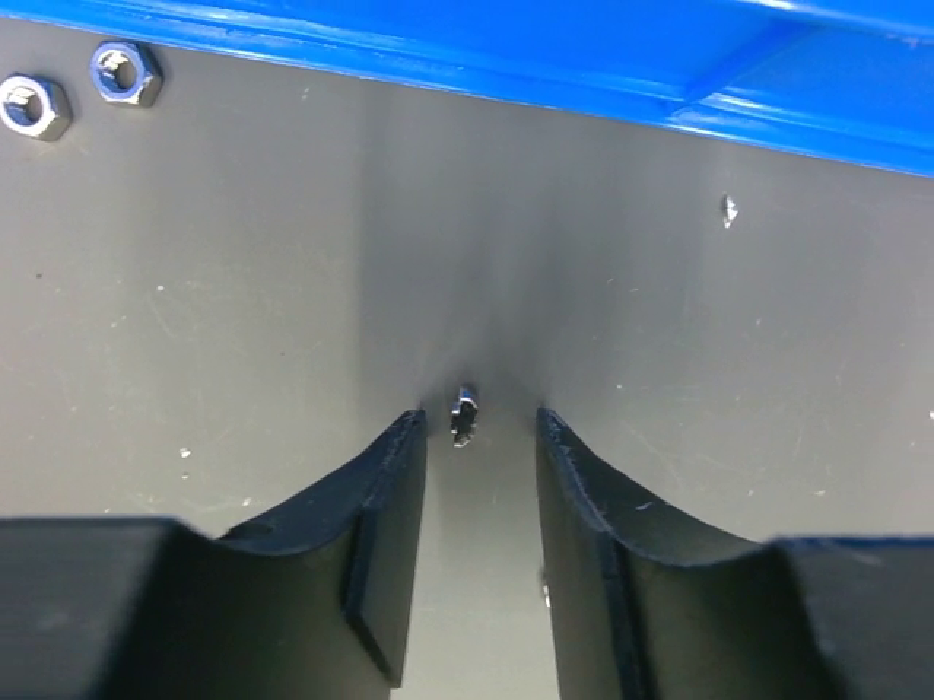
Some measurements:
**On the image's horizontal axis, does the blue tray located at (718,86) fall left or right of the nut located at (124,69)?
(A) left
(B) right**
B

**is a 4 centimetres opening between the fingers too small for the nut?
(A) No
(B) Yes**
A

